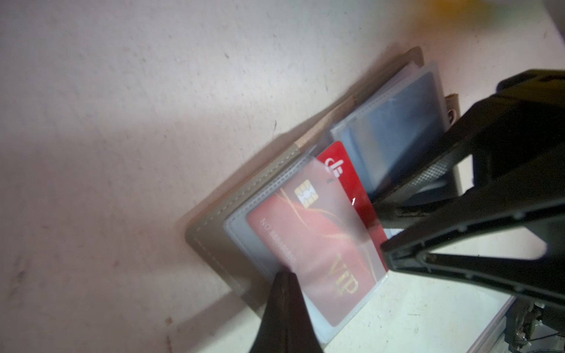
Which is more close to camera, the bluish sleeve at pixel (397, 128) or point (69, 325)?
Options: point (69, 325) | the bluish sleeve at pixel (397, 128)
point (69, 325)
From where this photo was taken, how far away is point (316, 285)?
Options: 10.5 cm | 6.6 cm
10.5 cm
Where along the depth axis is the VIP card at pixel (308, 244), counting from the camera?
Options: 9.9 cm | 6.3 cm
9.9 cm
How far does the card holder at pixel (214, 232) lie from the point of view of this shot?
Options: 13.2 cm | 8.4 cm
8.4 cm
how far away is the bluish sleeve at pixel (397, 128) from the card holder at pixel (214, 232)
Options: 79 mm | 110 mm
110 mm
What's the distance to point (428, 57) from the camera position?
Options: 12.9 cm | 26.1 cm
12.9 cm
